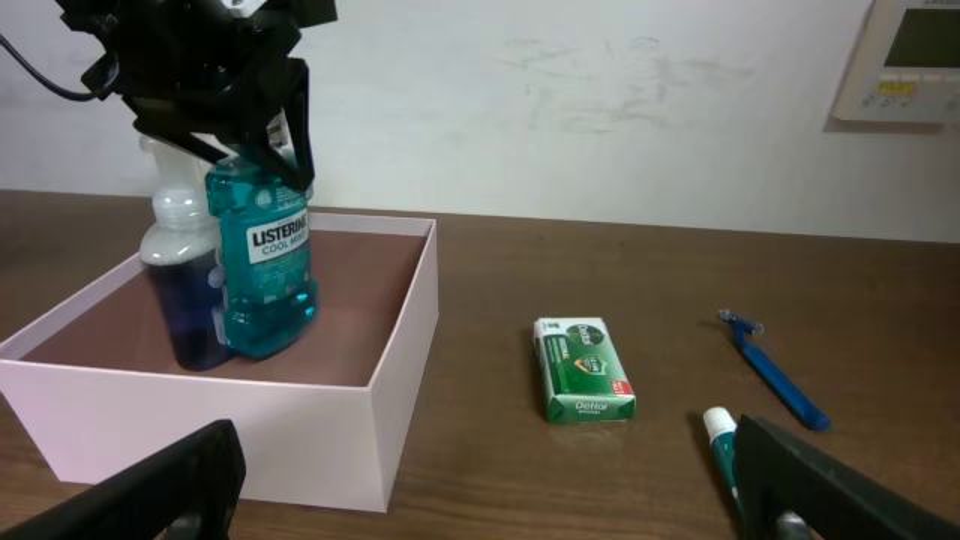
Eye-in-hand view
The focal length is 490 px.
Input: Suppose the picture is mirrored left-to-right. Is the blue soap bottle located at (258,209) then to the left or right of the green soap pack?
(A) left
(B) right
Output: (B)
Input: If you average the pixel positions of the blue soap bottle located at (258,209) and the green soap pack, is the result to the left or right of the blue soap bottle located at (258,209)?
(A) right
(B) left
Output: (A)
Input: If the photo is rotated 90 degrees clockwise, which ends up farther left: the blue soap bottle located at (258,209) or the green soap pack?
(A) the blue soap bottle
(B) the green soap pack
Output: (B)
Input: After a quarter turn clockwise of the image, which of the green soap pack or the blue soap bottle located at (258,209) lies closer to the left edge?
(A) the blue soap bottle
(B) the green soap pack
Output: (B)
